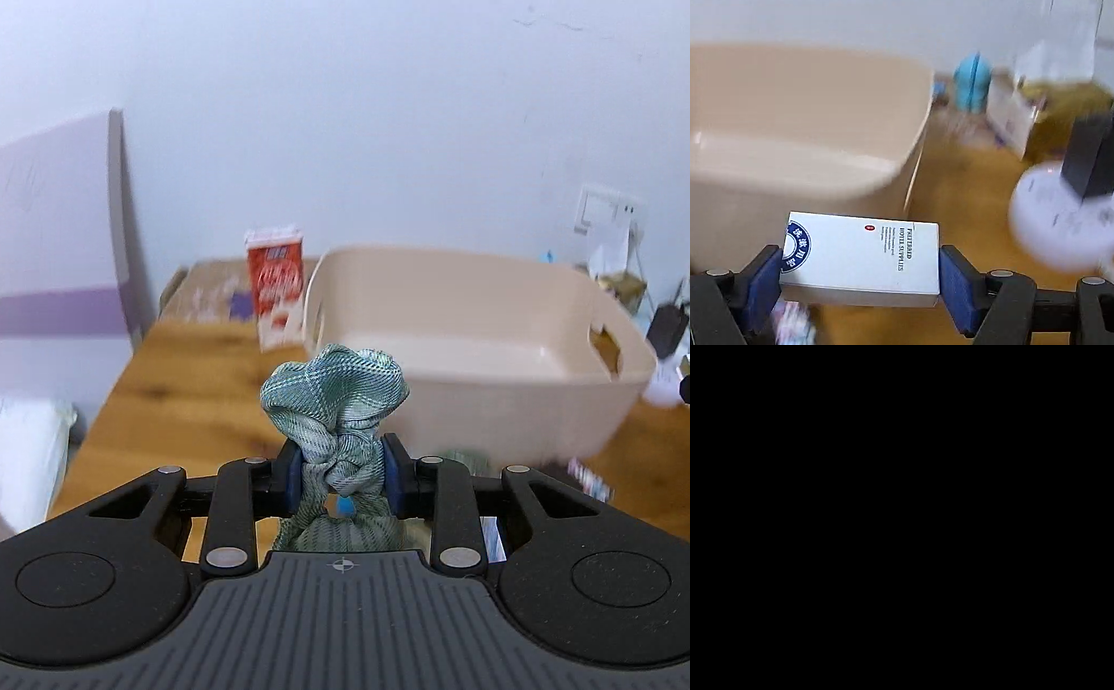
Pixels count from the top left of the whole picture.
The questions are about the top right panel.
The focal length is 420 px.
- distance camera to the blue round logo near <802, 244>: 5.2 inches
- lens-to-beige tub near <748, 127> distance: 17.0 inches
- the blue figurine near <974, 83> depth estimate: 20.3 inches
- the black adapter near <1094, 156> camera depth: 12.6 inches
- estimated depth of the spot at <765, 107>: 16.3 inches
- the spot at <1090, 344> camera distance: 2.6 inches
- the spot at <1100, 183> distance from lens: 13.3 inches
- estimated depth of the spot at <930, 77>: 13.1 inches
